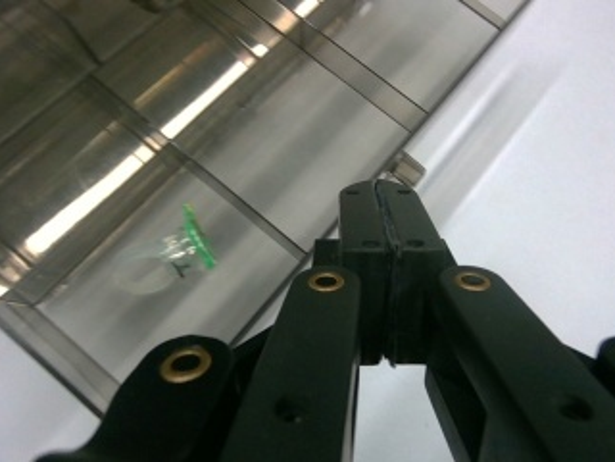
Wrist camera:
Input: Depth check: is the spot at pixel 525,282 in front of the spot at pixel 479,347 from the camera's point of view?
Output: Nope.
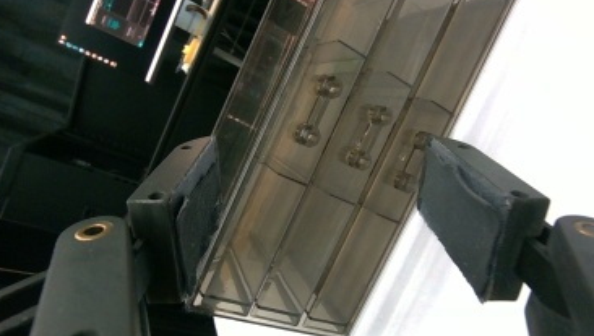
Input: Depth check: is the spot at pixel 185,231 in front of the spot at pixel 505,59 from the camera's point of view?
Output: Yep.
